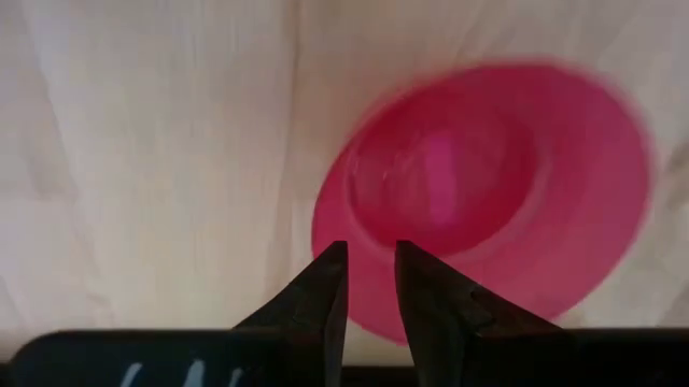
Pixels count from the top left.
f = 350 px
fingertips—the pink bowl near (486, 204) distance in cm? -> 8.5 cm
